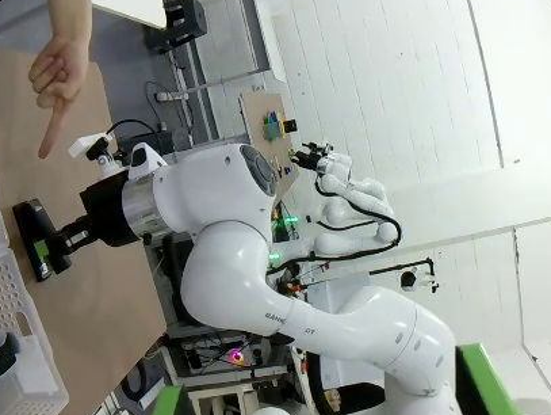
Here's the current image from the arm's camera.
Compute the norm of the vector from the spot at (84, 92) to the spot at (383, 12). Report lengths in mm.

approximately 3594 millimetres

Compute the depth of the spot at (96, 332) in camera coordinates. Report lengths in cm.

approximately 79.4 centimetres

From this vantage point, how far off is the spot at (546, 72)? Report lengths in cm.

approximately 375.6 centimetres

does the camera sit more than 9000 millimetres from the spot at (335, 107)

no

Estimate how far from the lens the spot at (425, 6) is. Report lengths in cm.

approximately 385.2 centimetres

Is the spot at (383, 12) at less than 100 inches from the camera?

no

